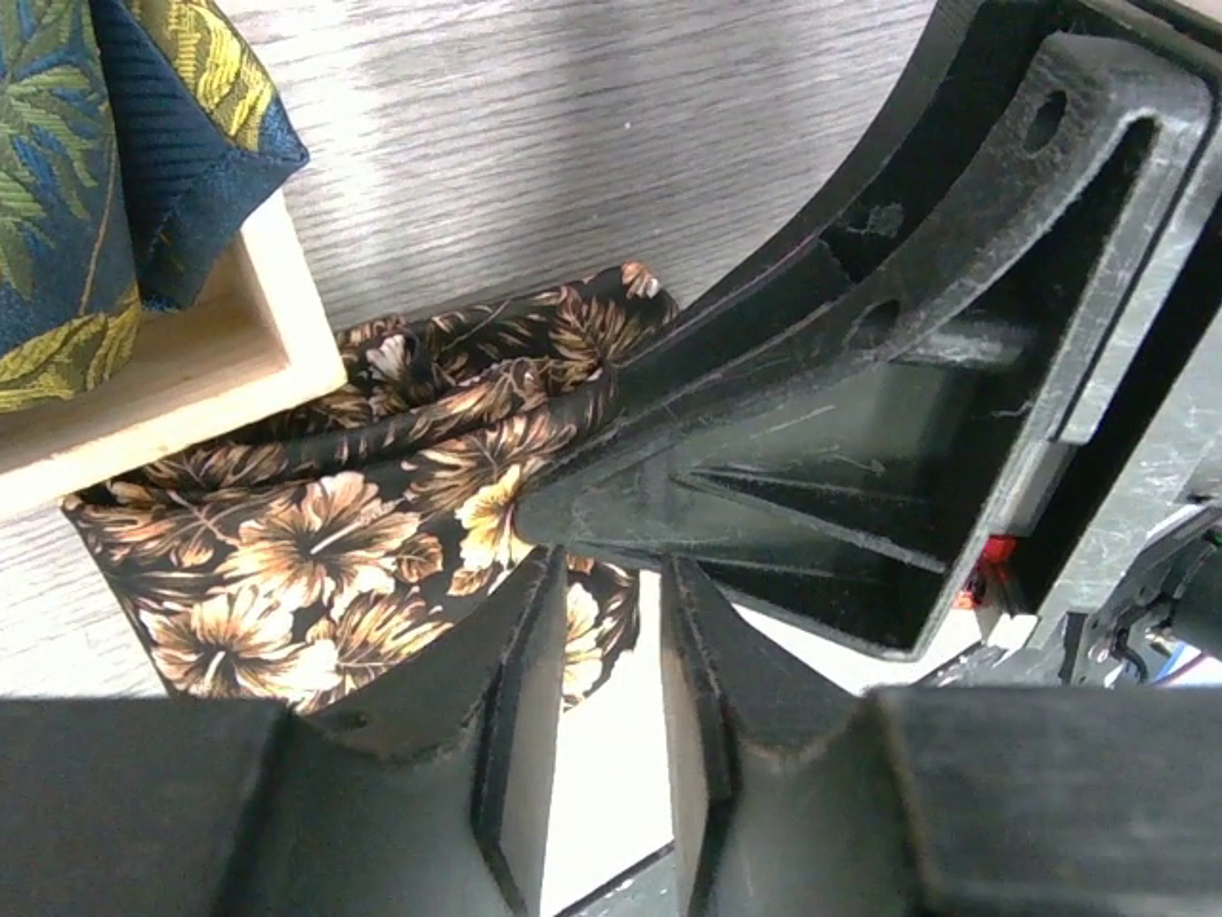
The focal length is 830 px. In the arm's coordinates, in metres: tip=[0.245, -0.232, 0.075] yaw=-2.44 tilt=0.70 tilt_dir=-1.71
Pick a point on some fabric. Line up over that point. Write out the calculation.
Fabric: at (298, 549)
Going straight down, the gripper lands at: (599, 554)
Gap right in the picture ≈ -0.048 m
Gap up in the picture ≈ 0.009 m
Picture right, in the arm's axes = (cos(yaw), sin(yaw)) = (cos(-2.44), sin(-2.44)) = (-0.764, -0.645)
Picture up, in the arm's axes = (-sin(yaw), cos(yaw)) = (0.645, -0.764)
Move = gap right × picture right + gap up × picture up = -0.048 × (-0.764, -0.645) + 0.009 × (0.645, -0.764) = (0.042, 0.024) m
New position = tip + move = (0.245, -0.232) + (0.042, 0.024) = (0.287, -0.208) m
Distance to move = √(0.042² + 0.024²) = 0.048 m
Lined up already (within 0.02 m)? 0.048 ≥ 0.02, so no
